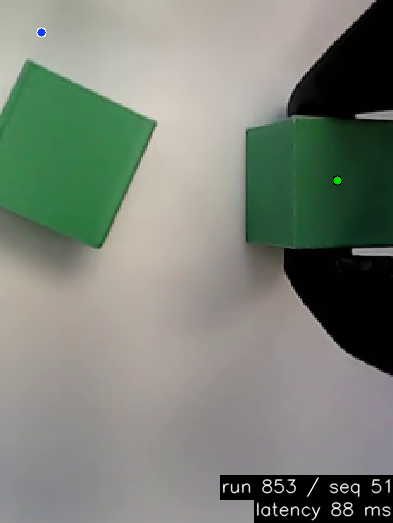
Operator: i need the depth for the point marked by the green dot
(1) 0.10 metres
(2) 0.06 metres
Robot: 1
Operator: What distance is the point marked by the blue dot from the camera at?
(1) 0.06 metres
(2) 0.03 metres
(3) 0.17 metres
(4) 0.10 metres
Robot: 4
